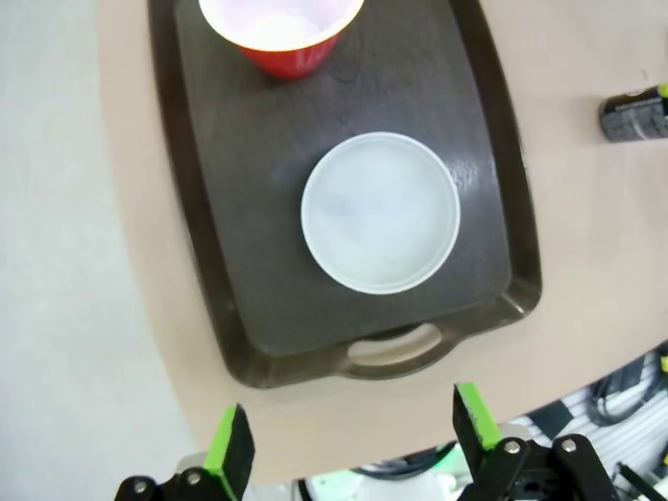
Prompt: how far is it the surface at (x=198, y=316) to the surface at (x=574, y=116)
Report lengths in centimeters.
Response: approx. 42.1 centimeters

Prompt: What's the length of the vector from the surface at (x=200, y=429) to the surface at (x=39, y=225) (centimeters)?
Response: approx. 25.4 centimeters

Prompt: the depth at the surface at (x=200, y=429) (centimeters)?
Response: approx. 33.9 centimeters

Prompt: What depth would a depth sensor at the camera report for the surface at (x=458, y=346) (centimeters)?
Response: approx. 35.8 centimeters

